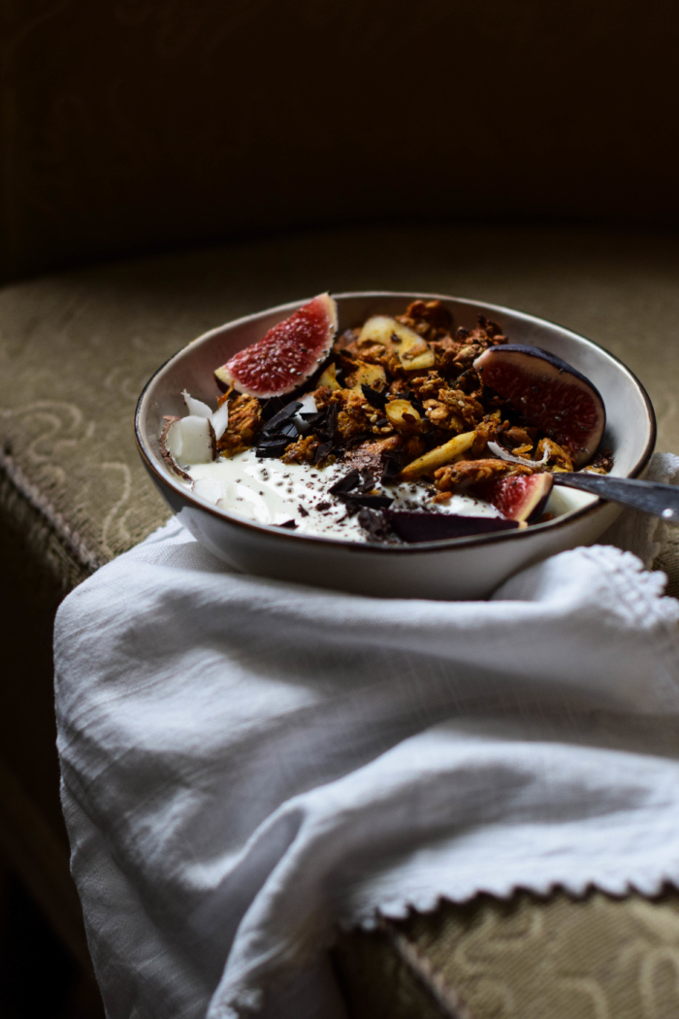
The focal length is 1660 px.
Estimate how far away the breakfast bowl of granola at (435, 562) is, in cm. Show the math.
Edge pixels: (135, 415), (648, 464)
True size: about 19.8 cm
Size in pixels = sqrt((648 - 135)^2 + (464 - 415)^2) = 515 px
Distance = focal length * true size / size in pixels = 1660 * 19.8 / 515 = 63.8 cm
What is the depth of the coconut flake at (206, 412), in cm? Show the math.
Edge pixels: (184, 390), (219, 439)
True size: about 2.4 cm
Size in pixels = sqrt((219 - 184)^2 + (439 - 390)^2) = 60 px
Distance = focal length * true size / size in pixels = 1660 * 2.4 / 60 = 66.4 cm
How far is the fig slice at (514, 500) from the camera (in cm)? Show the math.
Edge pixels: (476, 488), (553, 485)
True size: about 2.8 cm
Size in pixels = sqrt((553 - 476)^2 + (488 - 485)^2) = 77 px
Distance = focal length * true size / size in pixels = 1660 * 2.8 / 77 = 60.4 cm
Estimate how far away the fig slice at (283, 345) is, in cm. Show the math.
Edge pixels: (225, 384), (335, 303)
True size: about 5.6 cm
Size in pixels = sqrt((335 - 225)^2 + (384 - 303)^2) = 137 px
Distance = focal length * true size / size in pixels = 1660 * 5.6 / 137 = 67.9 cm
